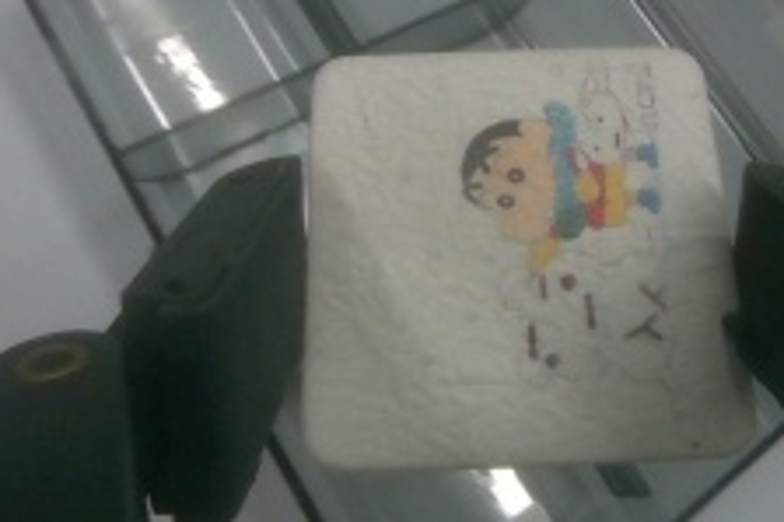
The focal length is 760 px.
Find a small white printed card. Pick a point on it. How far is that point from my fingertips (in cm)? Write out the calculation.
Where the fingertips would meet: pixel (509, 219), depth ≈ 11.2 cm
Small white printed card: pixel (519, 282), depth ≈ 8.9 cm
Forward = object depth − fingertip depth = 8.9 − 11.2 = -2.3 cm
Right of the fingertips ≈ -0.1 cm
Down from the fingertips ≈ 0.6 cm
Straight-line distance = √(forward² + right² + down²) = √((-2.3)² + (-0.1)² + 0.6²) = 2.4 cm
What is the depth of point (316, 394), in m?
0.09
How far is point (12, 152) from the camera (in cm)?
17.8
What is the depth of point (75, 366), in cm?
6.4
